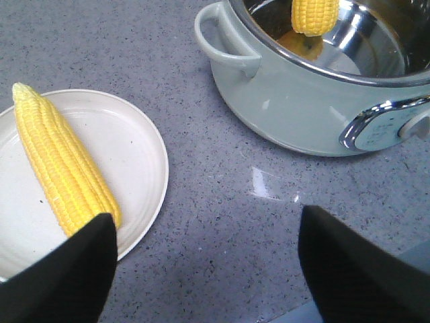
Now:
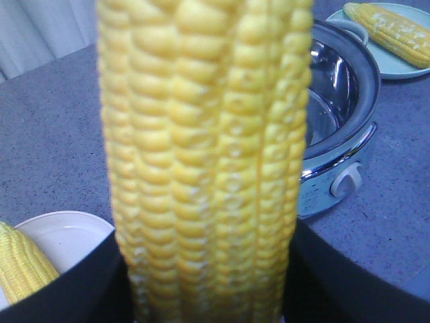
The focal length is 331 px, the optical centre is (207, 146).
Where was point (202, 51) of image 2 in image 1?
out of view
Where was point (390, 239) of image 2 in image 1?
[426, 193]
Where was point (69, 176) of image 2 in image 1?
[99, 57]
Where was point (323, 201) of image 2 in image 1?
[387, 139]
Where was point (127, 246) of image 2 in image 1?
out of view
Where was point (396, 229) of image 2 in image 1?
out of view
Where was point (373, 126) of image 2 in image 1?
out of view
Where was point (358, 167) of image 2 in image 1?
out of view
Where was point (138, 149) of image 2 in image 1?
out of view
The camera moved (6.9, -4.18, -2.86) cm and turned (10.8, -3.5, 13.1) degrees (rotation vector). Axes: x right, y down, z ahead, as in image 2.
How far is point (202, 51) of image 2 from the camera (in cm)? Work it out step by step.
Same point in image 1: out of view, so can't triangulate
Estimated depth ≈ 6.4 cm
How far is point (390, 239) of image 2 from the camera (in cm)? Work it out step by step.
Same point in image 1: (426, 193)
Lens distortion: small
Corrected for the turn = (426, 193) rotated by (-10.8, 3.5, -13.1) degrees = (477, 204)
Shift in x = 477 - 390 = 87 px
Pixels from centre = 477 - 207 = 270 px
Depth = (focal length * move right - pixels from centre * move ahead) / shift = (331 * 6.9 - 270 * (-2.86)) / 87 = (2283.9 - (-772.2)) / 87 = 3056.1 / 87 = 35.1 cm
